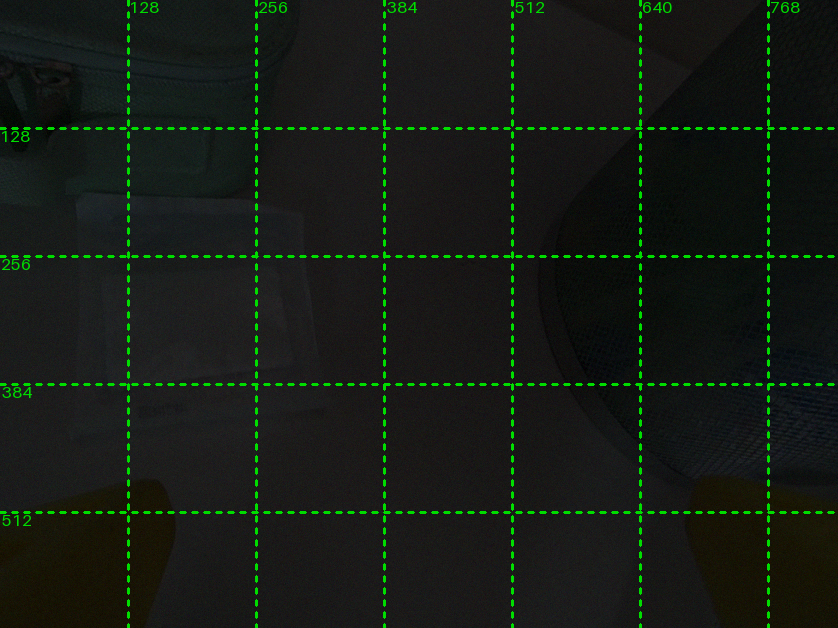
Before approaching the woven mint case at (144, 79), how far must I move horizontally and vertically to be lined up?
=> 94 mm left; 69 mm up
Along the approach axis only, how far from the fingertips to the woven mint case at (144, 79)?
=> roughly 118 mm
